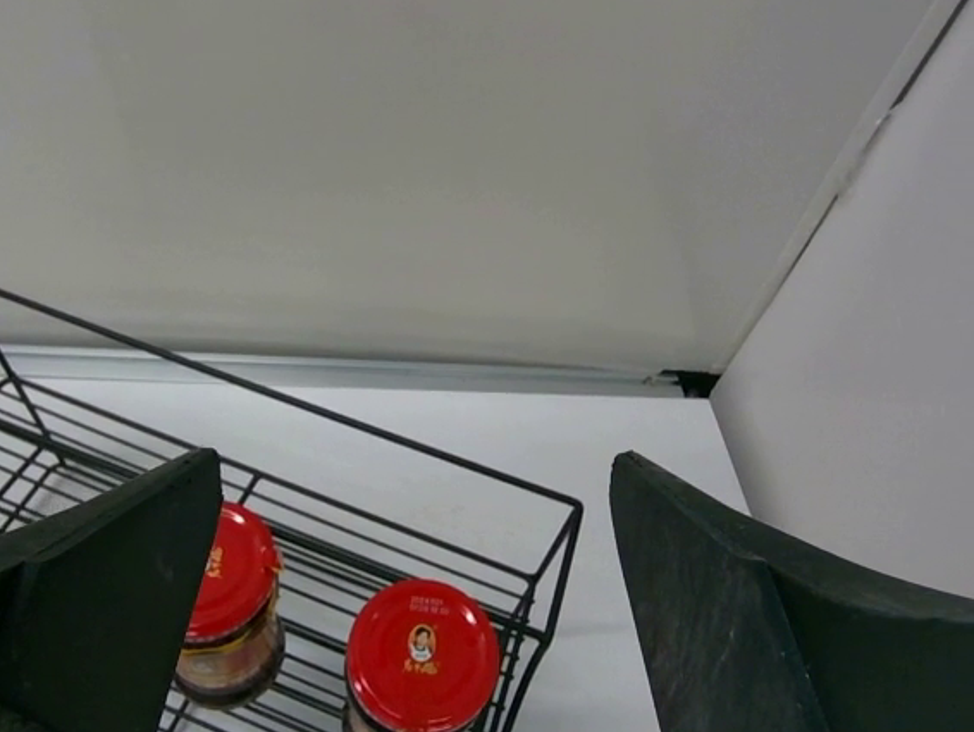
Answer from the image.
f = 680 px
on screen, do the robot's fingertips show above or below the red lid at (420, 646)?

above

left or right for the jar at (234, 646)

left

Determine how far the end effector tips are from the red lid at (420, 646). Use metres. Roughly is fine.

0.17

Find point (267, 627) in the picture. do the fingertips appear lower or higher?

higher

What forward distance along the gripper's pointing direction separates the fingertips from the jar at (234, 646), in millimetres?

23

